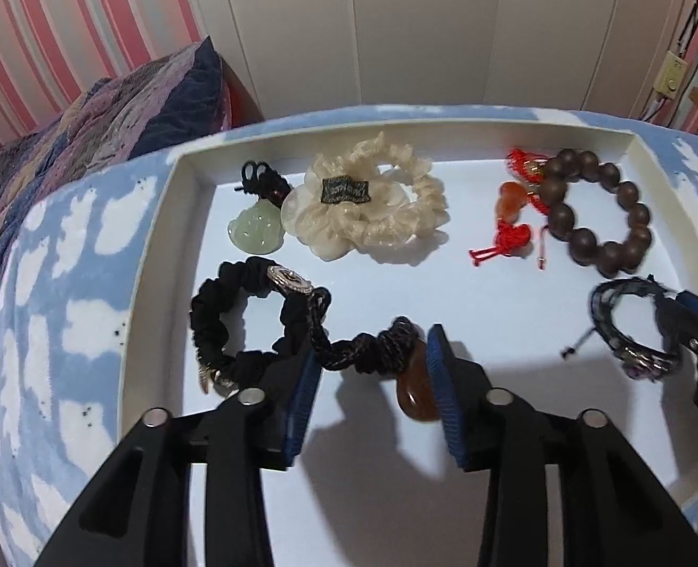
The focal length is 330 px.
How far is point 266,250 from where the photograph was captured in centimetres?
17.8

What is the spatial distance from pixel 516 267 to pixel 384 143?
9.8 cm

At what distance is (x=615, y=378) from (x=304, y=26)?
938 millimetres

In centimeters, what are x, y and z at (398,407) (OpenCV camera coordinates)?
(2.1, 5.6, 13.9)

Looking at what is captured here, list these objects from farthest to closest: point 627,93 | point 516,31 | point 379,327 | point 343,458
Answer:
point 627,93, point 516,31, point 379,327, point 343,458

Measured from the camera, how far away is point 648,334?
132 mm

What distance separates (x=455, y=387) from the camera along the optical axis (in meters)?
0.08

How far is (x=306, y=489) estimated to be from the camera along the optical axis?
12.7 cm

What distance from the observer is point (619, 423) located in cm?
11.7

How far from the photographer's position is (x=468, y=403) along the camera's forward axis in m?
0.07

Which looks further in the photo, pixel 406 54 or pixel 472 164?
pixel 406 54

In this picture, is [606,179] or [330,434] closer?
[330,434]

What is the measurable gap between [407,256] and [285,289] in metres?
0.07

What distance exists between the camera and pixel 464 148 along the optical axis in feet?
0.61

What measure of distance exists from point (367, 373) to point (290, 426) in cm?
8.0

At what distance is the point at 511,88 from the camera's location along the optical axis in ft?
2.73

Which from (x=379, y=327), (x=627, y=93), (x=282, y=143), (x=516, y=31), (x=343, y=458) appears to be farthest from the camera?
(x=627, y=93)

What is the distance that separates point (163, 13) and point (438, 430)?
5.601ft

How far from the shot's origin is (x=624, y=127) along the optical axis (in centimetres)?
20.8

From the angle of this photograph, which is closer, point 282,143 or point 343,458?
point 343,458

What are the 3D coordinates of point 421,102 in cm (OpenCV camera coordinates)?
(22.1, -56.8, 90.6)

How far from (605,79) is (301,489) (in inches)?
52.59

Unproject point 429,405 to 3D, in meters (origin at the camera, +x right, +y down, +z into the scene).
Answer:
(0.033, 0.052, 0.130)
